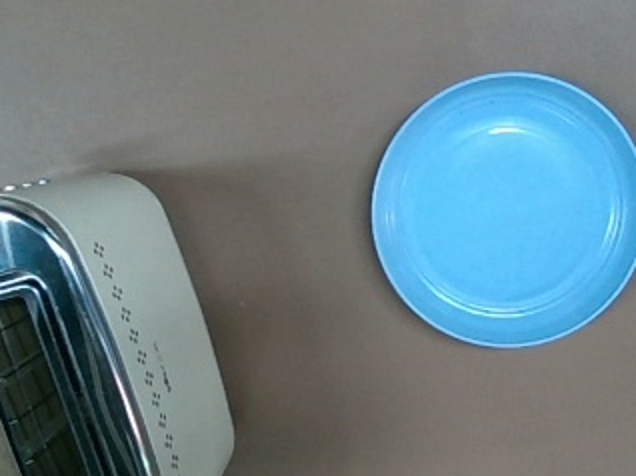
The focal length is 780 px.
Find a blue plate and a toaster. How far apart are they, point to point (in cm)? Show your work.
Blue plate: at (511, 205), depth ≈ 56.7 cm
Toaster: at (49, 289), depth ≈ 40.4 cm
Gap across the image ≈ 27.1 cm
Depth gap = 56.7 - 40.4 = 16.3 cm
Total distance = sqrt(gap across the image^2 + depth gap^2) = sqrt(27.1^2 + 16.3^2) = 31.6 cm
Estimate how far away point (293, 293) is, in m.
0.587
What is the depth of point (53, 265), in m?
0.401
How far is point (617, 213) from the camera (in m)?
0.563
